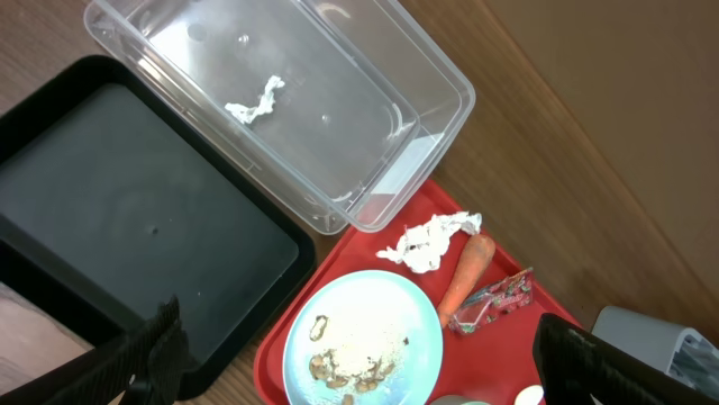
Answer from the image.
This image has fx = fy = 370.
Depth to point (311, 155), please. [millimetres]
404
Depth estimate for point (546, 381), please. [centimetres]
9
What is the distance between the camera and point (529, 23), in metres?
0.54
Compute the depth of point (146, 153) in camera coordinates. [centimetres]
35
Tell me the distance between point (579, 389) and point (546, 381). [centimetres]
1
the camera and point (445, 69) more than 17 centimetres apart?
Yes.
